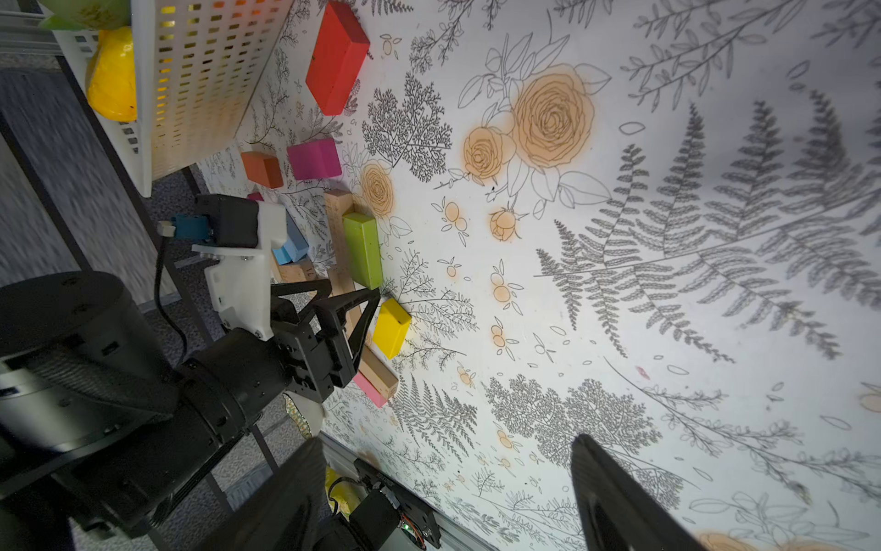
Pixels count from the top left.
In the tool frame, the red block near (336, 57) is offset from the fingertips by 74 millimetres left, 118 millimetres up and 180 millimetres forward.
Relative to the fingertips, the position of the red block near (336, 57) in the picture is higher.
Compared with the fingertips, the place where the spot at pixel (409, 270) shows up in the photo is higher.
